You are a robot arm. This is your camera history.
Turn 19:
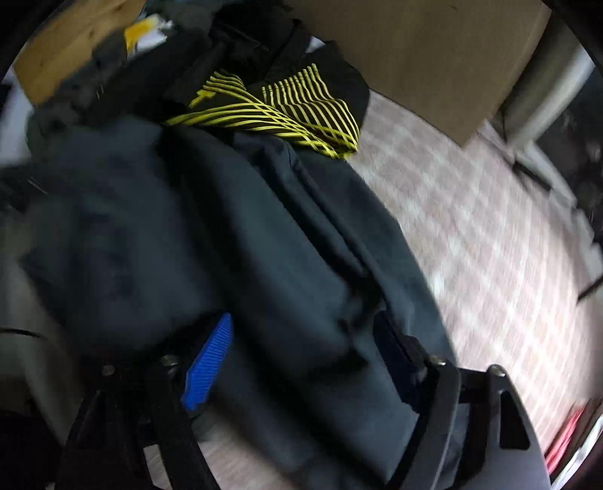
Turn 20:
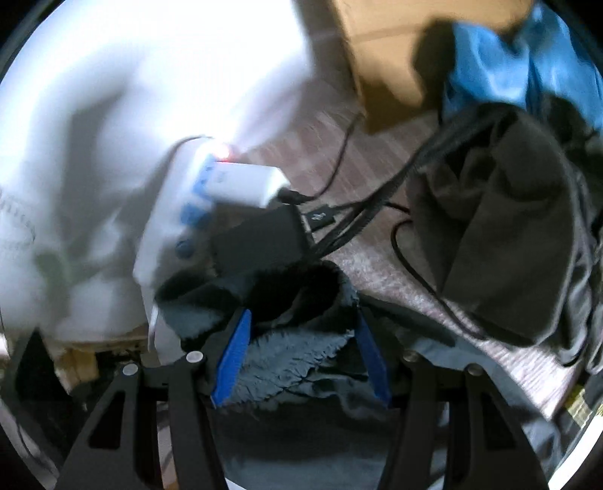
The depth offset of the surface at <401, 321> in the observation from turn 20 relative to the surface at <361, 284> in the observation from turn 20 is -2 centimeters.
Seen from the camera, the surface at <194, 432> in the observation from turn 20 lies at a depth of 4 centimeters.
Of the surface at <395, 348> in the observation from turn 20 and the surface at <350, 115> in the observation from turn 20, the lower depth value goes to the surface at <395, 348> in the observation from turn 20.
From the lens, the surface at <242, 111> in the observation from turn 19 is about 13 centimeters away.
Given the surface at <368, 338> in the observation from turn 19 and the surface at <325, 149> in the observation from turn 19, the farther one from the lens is the surface at <325, 149> in the observation from turn 19.
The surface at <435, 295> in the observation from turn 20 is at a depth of 13 centimeters.
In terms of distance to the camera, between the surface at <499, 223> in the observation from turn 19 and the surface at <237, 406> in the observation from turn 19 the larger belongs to the surface at <499, 223> in the observation from turn 19.
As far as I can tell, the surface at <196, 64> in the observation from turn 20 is 10 centimeters from the camera.
